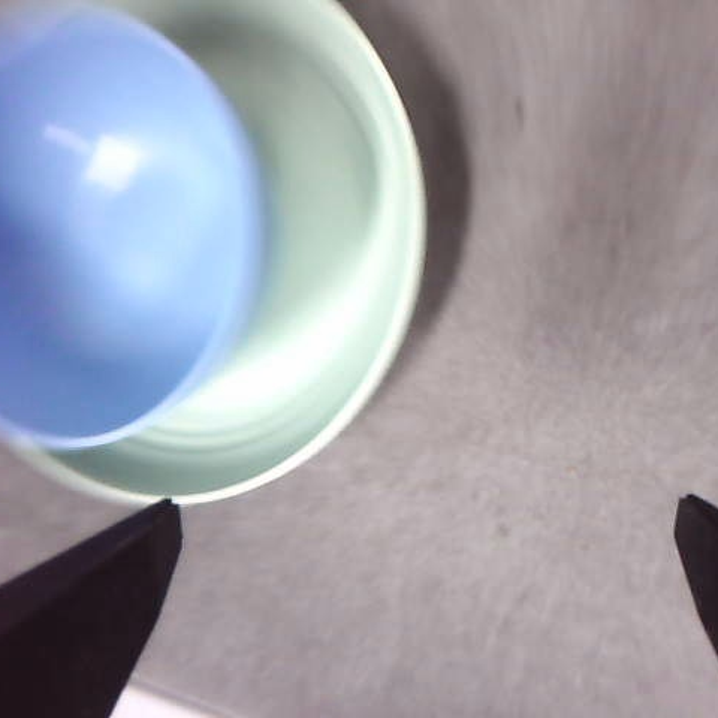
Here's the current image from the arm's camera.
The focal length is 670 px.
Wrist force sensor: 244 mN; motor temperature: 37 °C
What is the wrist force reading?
The wrist force sensor reads 244 mN.
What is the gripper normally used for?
Grasping
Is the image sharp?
No, somewhat blurry
How far ahead of the fingertips, along the approach axis, is the spot at (343,255)? Answer in centimetres. Reply in plain English.
Looks like 15.4 centimeters.
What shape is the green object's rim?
Round
